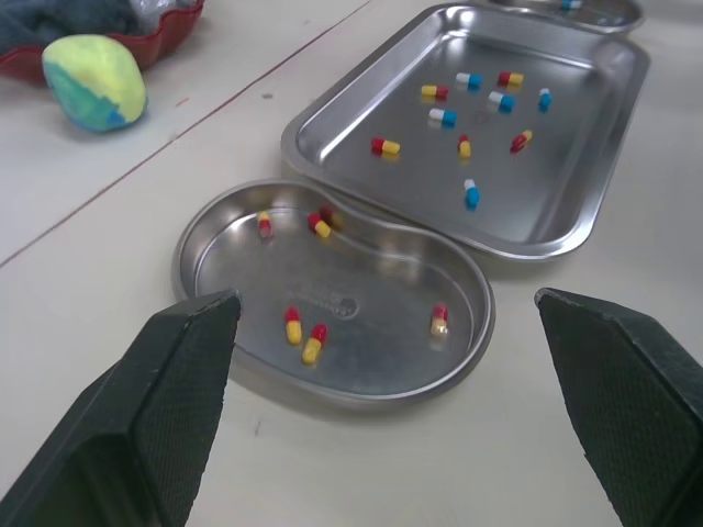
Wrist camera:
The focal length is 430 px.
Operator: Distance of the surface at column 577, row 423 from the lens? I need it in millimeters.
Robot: 83 mm
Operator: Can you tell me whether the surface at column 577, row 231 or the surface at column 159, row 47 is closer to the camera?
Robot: The surface at column 577, row 231
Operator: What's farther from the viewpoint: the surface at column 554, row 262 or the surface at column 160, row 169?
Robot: The surface at column 160, row 169
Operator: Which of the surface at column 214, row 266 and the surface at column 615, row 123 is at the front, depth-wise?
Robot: The surface at column 214, row 266
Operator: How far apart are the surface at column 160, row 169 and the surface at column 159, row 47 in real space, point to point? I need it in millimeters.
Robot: 147 mm
